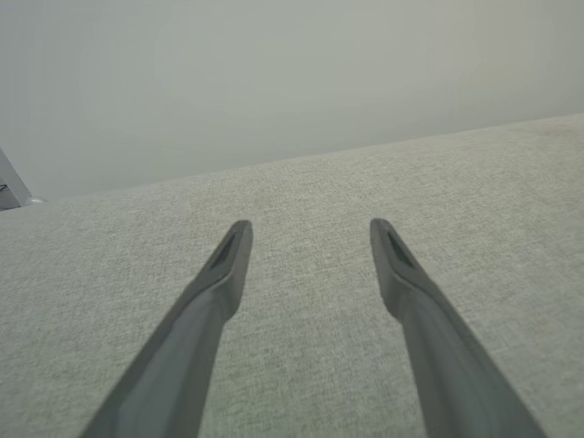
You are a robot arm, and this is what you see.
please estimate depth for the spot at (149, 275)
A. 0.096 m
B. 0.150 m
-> B
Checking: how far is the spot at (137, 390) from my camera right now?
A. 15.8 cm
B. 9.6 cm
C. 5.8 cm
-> C
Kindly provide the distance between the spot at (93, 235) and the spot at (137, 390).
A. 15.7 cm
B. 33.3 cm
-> A
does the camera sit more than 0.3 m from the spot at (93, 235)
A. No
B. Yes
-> A
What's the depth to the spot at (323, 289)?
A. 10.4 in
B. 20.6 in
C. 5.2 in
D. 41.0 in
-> C
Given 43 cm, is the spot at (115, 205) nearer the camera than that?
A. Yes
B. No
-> A
